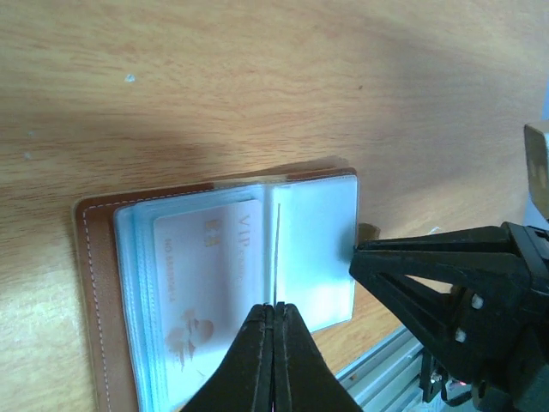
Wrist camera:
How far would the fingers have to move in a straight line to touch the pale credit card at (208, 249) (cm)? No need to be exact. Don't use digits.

Six centimetres

